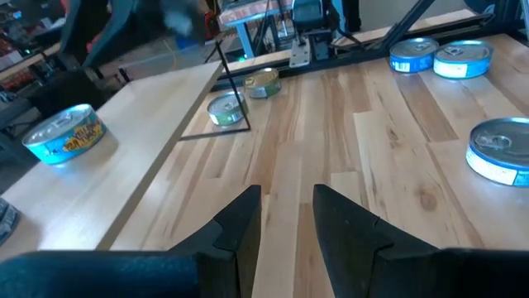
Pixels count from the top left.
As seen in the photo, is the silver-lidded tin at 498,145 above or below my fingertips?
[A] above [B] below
A
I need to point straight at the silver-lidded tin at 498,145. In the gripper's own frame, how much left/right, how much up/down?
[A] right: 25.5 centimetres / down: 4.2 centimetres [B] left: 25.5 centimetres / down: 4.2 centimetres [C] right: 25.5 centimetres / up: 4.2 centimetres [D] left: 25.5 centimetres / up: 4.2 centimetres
A
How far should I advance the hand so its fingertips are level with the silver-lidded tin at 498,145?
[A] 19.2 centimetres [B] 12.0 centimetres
A
